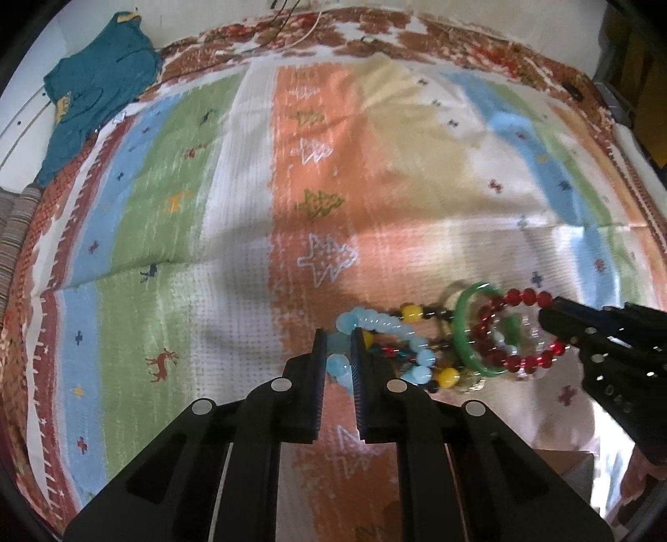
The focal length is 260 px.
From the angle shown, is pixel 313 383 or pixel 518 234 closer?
pixel 313 383

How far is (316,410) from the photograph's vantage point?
7.0cm

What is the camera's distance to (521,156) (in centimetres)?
25.6

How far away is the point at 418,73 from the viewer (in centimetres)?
32.9

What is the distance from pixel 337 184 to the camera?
225mm

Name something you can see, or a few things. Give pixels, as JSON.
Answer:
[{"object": "teal garment", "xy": [91, 92]}, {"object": "green bangle", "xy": [462, 329]}, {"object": "pale blue bead bracelet", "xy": [392, 325]}]

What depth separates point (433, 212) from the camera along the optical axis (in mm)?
196

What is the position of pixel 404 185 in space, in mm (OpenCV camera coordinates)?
(61, -82, 219)

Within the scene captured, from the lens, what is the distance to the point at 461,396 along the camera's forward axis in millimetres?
154

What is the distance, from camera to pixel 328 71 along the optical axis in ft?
1.059

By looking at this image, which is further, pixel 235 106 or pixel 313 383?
pixel 235 106

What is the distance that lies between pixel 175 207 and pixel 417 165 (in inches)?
9.70

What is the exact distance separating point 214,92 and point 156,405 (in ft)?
1.437

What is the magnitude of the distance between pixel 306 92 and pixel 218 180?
0.614 feet

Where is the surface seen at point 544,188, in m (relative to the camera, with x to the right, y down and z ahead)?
(0.262, -0.110, 0.233)

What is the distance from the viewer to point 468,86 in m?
0.339

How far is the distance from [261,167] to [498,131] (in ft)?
1.091

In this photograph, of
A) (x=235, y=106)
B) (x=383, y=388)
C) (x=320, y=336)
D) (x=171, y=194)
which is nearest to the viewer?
(x=383, y=388)
